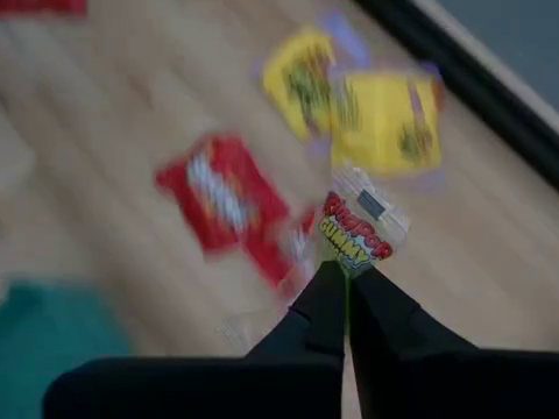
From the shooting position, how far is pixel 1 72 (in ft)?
1.01

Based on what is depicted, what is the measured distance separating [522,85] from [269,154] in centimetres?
17.7

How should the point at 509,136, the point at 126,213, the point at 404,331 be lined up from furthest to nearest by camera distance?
the point at 126,213 → the point at 509,136 → the point at 404,331

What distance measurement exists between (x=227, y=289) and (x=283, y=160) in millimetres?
100

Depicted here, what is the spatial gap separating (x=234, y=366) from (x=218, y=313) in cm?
24.4

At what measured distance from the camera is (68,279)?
287 mm

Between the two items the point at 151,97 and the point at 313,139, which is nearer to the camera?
the point at 313,139

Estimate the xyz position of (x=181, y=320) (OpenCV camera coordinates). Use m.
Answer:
(-0.070, 0.079, 0.272)

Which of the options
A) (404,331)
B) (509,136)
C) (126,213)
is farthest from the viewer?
(126,213)

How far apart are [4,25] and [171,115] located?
6.40 inches

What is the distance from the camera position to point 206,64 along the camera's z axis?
11.30 inches

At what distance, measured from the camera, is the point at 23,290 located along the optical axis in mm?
256

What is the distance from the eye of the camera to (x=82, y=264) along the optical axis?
0.939ft

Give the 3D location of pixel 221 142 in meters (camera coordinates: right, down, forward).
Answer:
(-0.041, -0.048, 0.273)

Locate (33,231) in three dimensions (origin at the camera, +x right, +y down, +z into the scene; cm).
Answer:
(-18.6, 1.6, 29.4)

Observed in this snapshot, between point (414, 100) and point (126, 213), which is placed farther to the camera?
point (126, 213)

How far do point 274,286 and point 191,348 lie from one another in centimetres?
7.4

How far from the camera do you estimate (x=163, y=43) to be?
293 millimetres

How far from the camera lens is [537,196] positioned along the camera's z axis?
0.809 feet

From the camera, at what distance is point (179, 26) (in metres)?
0.29

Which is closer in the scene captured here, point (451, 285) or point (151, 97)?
point (451, 285)

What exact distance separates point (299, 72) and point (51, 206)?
211 millimetres

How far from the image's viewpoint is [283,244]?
0.26 m
